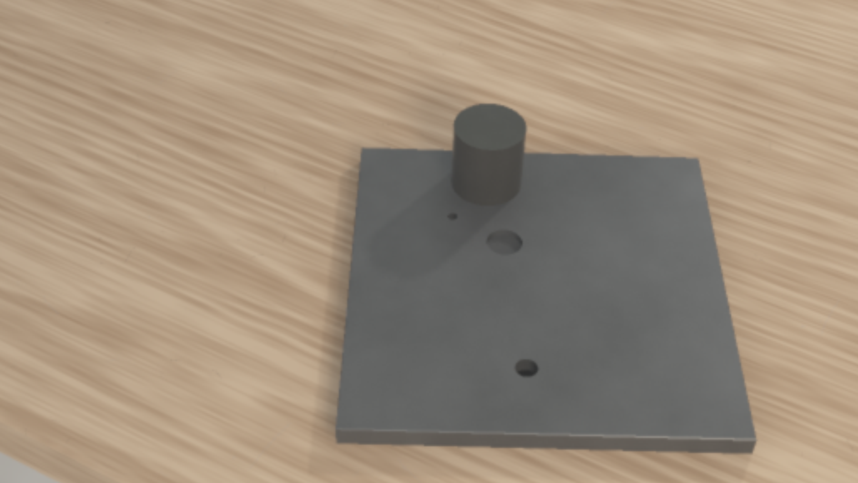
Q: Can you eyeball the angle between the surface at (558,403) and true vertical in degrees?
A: 90
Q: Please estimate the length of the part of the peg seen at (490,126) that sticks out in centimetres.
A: 3.6
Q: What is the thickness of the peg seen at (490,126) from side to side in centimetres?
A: 3.6
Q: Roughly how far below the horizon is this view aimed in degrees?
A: 45
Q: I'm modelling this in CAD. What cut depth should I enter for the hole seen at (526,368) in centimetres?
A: 0.8
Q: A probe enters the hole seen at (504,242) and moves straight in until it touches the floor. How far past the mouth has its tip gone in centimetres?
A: 0.4
